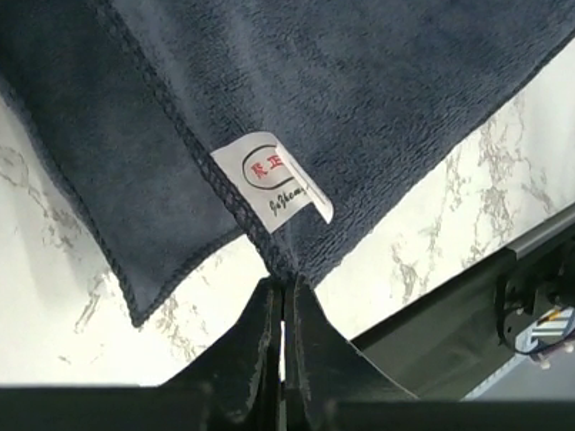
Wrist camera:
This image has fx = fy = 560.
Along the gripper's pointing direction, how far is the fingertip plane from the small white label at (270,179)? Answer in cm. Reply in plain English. Approximately 2.1 cm.
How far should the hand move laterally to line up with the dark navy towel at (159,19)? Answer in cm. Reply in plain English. 3.8 cm to the left to line up with the dark navy towel at (159,19).
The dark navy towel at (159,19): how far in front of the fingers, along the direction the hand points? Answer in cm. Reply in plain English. That'd be 7.5 cm.
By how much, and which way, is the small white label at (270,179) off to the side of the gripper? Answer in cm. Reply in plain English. That's 0.3 cm to the left.
